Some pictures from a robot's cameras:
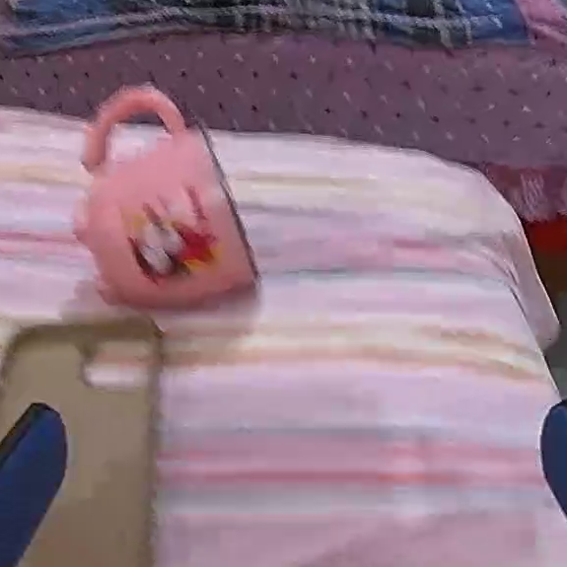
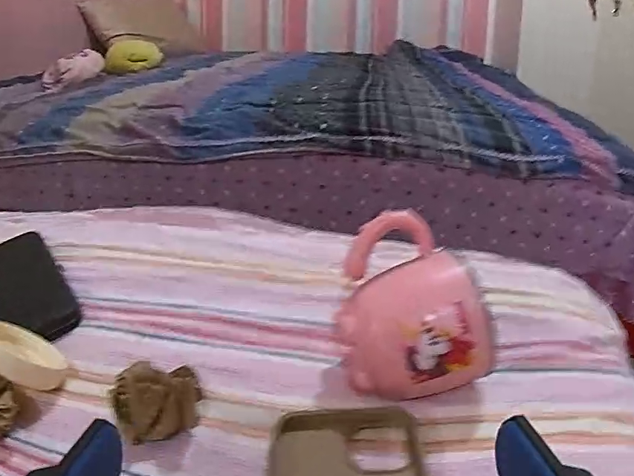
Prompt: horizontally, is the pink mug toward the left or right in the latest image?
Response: Right

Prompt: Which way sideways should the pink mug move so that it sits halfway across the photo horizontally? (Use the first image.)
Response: Right

